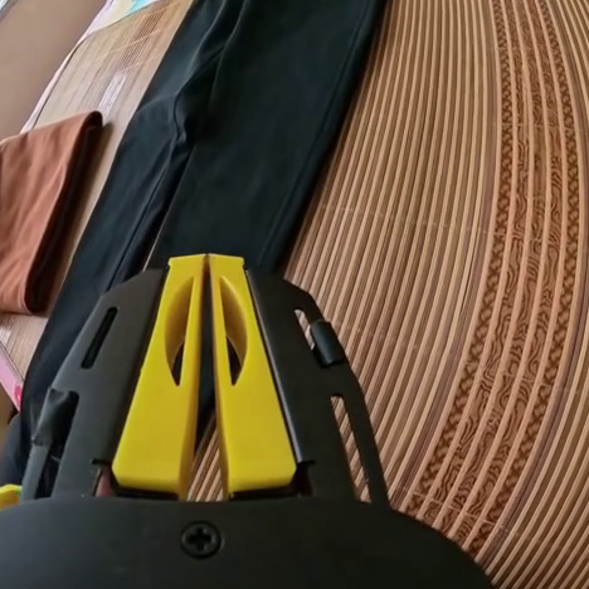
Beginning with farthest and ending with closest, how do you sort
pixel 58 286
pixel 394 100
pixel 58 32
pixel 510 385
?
pixel 58 32, pixel 58 286, pixel 394 100, pixel 510 385

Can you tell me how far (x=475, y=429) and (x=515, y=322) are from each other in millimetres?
83

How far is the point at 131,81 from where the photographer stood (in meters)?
0.63

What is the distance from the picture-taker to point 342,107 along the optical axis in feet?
1.19

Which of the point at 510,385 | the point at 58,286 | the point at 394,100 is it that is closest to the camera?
the point at 510,385

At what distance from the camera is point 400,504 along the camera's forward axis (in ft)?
0.82

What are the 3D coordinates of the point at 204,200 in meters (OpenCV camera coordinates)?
(-0.106, -0.114, 0.407)

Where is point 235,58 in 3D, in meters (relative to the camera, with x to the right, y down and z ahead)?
(-0.067, -0.334, 0.430)

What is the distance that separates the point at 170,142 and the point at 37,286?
355 millimetres

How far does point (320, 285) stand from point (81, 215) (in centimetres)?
48.3

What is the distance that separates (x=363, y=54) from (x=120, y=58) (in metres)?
0.71

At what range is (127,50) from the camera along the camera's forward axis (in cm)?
70.1

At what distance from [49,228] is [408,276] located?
587mm

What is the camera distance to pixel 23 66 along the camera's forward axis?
1169 millimetres

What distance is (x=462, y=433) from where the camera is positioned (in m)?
0.25

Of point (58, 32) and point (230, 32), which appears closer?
point (230, 32)

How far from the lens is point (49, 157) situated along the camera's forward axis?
0.59 meters

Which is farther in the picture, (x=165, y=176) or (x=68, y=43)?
(x=68, y=43)

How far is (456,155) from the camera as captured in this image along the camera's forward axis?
303mm

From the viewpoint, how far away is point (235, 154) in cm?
40.2

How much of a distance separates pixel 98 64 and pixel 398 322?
1.03 m

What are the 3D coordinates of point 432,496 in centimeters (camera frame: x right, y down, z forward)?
(11.2, 15.0, 24.2)
